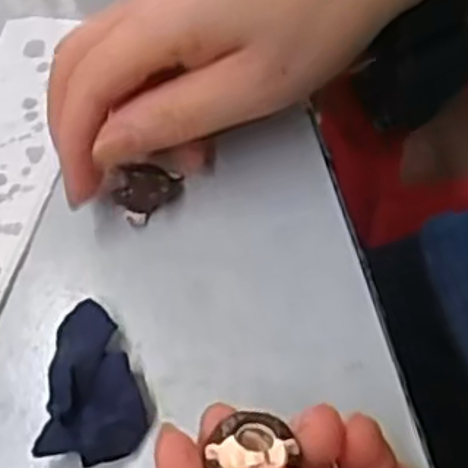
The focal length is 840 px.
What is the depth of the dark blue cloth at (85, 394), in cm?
28.9
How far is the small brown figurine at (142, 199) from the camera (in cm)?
32.5
